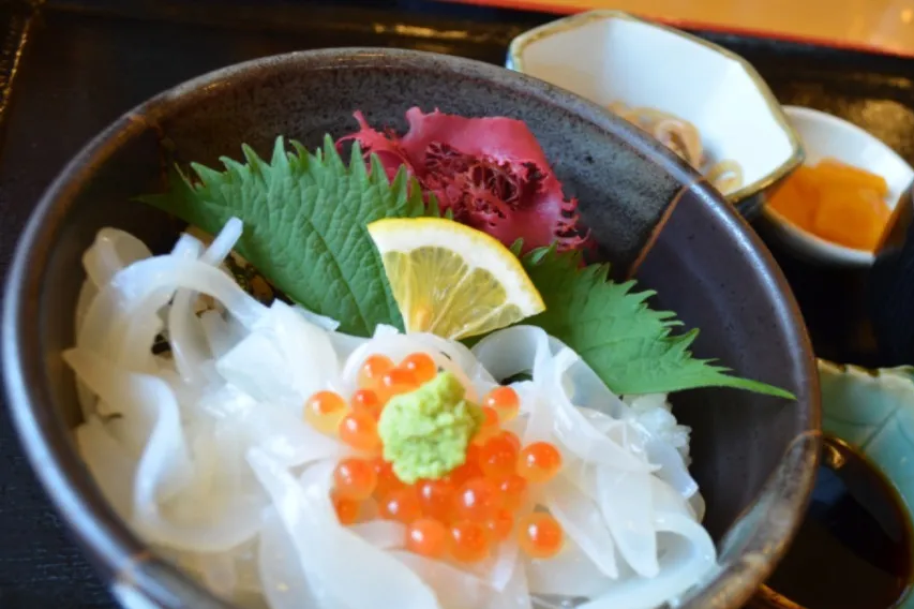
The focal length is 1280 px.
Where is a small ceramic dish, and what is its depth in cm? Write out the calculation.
Position in the image: (668, 87)
Endpoints: (533, 29), (800, 149)
Size in pixels = sqrt((800 - 533)**2 + (149 - 29)**2) = 293 px
True size ~ 9.9 cm
Depth = focal length * true size / size in pixels = 1280 * 9.9 / 293 = 43.2 cm
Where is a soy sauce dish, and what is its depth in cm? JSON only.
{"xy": [881, 519], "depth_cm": 34.6}
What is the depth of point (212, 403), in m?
0.281
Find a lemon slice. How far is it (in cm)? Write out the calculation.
Position in the image: (453, 278)
Endpoints: (368, 231), (539, 312)
Size in pixels = sqrt((539 - 368)**2 + (312 - 231)**2) = 189 px
True size ~ 4.4 cm
Depth = focal length * true size / size in pixels = 1280 * 4.4 / 189 = 29.8 cm
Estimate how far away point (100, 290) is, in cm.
27.4
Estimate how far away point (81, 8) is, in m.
0.402
